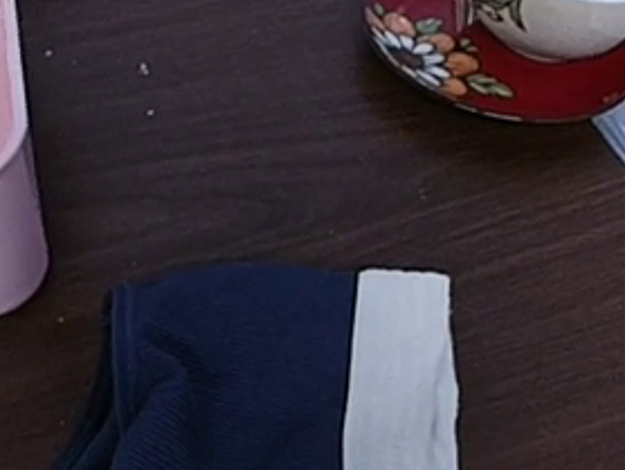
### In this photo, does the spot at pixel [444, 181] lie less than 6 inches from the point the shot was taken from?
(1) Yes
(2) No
(2) No

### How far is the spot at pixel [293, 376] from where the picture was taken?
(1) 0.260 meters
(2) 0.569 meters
(1) 0.260 meters

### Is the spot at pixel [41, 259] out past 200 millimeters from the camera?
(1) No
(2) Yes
(2) Yes

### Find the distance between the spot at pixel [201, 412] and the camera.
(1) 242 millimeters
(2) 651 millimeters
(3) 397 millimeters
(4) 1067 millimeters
(1) 242 millimeters

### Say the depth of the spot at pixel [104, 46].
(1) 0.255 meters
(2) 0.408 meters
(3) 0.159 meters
(2) 0.408 meters

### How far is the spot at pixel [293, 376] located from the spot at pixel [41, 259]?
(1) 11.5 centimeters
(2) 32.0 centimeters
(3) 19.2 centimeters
(1) 11.5 centimeters

